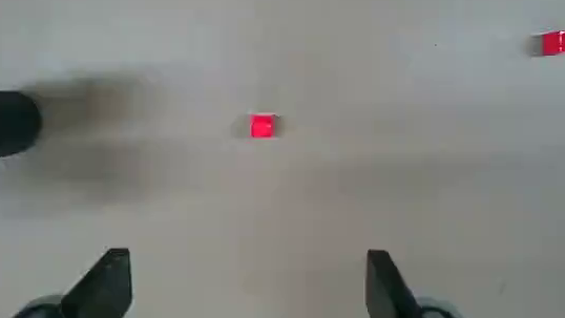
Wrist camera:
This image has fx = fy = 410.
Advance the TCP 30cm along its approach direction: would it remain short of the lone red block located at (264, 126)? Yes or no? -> yes
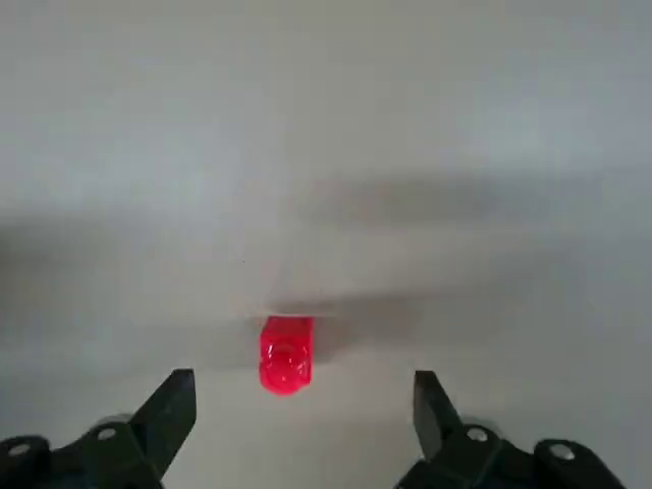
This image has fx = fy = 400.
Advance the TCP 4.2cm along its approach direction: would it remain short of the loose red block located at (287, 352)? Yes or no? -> yes
